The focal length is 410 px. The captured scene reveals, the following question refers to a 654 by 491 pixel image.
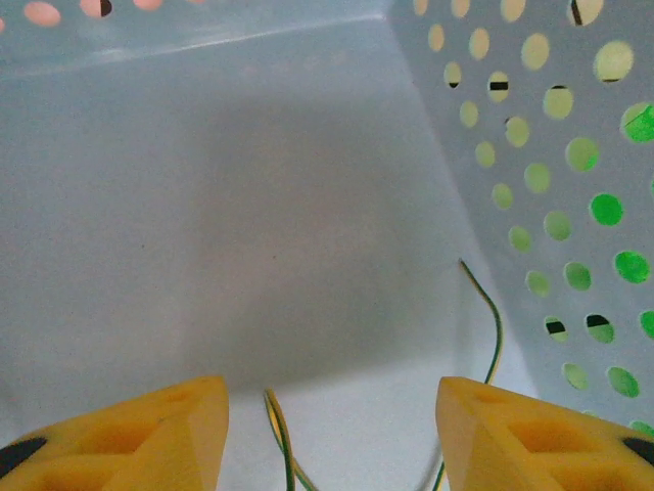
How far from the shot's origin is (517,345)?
0.449ft

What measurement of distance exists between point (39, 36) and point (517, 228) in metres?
0.158

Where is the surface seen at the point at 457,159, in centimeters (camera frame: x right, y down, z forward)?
(4.7, -3.1, 14.2)

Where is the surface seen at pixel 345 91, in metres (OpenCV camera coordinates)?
(0.008, -0.058, 0.149)

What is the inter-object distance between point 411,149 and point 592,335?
82mm

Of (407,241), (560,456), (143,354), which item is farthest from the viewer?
(407,241)

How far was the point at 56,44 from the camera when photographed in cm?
12.5

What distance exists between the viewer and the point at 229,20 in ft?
0.466

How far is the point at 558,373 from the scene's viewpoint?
0.412 feet

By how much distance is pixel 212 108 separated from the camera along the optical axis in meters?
0.139

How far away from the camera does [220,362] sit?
124mm

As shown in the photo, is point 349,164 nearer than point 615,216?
No

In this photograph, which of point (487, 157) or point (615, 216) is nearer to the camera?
point (615, 216)

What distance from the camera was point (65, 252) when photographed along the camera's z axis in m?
0.122

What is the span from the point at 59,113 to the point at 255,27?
0.073 metres

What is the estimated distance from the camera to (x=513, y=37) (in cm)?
10.9

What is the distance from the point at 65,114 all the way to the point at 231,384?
0.335ft
